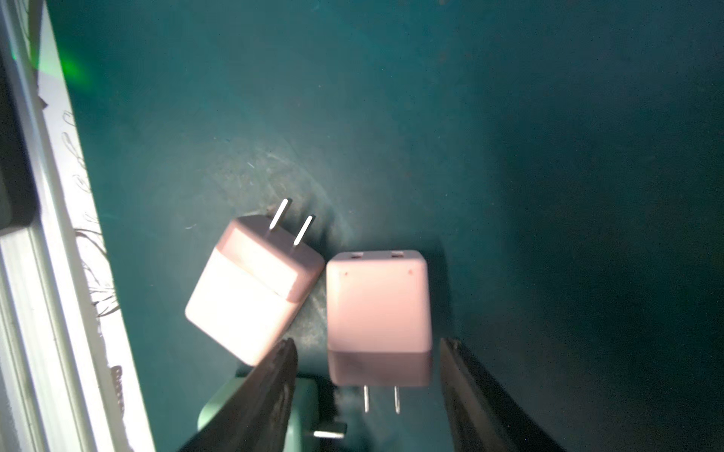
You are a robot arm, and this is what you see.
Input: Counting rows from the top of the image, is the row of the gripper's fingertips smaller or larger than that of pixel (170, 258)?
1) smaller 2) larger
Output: 2
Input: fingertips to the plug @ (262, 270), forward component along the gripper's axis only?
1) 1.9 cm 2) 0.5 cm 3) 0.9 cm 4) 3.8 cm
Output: 1
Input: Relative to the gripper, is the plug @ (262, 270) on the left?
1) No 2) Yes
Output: 2
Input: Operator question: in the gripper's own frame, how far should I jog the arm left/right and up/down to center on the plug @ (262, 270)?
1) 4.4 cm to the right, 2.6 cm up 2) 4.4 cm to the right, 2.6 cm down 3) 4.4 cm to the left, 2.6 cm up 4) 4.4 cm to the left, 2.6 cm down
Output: 3
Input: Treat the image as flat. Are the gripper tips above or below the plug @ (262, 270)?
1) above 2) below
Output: 2
